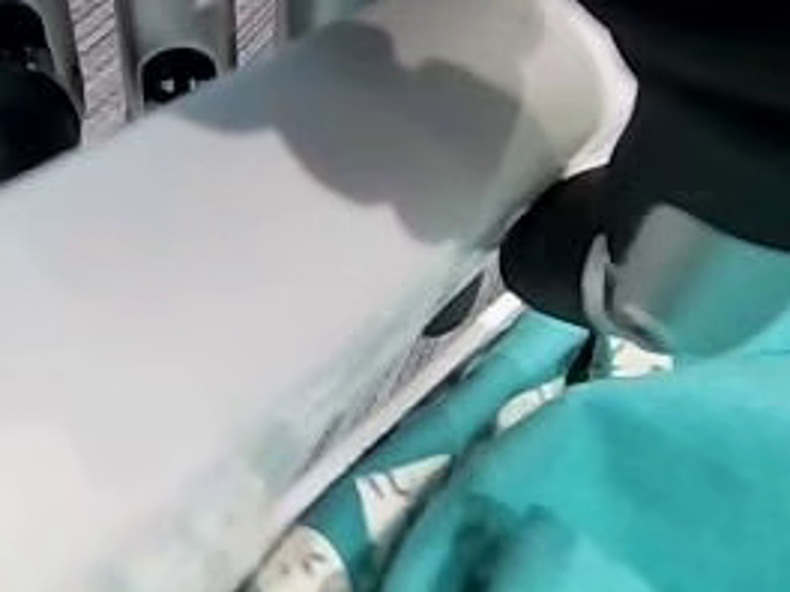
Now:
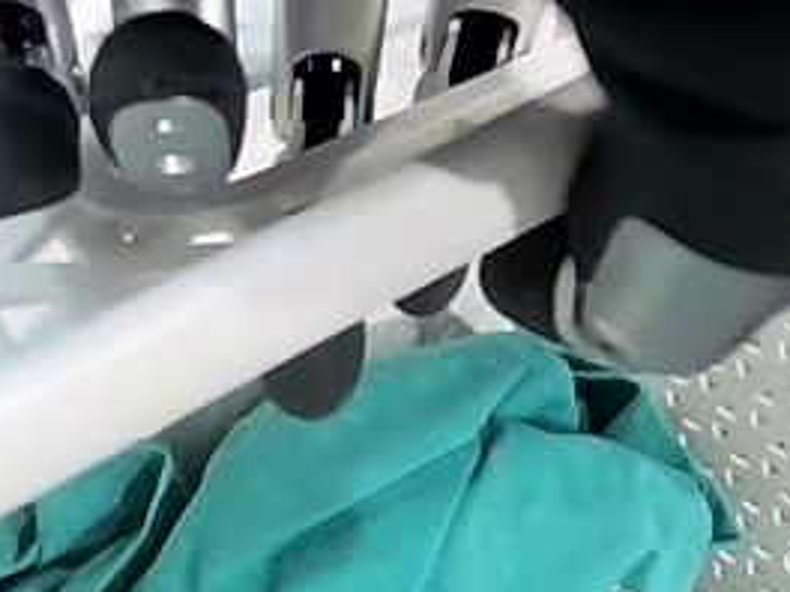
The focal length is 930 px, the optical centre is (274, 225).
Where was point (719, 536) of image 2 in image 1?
out of view
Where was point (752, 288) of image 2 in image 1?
on the gripper
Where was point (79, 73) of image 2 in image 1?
on the gripper
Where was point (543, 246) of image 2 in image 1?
on the gripper
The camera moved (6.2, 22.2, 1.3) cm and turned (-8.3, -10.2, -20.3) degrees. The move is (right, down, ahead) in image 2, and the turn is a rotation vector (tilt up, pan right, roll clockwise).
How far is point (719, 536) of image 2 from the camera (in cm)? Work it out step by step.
In image 1: out of view, so can't triangulate
Depth ≈ 30.2 cm
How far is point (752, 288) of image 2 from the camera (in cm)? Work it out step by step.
In image 1: it moves with the camera, so can't triangulate
Depth ≈ 8.0 cm
